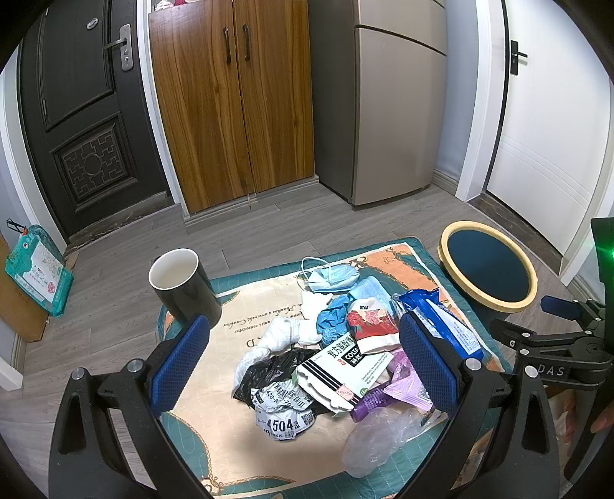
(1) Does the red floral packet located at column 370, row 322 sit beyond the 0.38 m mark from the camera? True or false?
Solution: False.
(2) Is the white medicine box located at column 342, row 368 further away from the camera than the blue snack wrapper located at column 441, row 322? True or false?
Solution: False.
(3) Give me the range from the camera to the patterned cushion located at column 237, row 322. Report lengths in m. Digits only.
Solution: 0.357
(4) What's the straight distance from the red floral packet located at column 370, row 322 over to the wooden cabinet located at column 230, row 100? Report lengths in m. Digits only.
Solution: 0.828
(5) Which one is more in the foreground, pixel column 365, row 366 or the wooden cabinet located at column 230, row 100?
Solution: pixel column 365, row 366
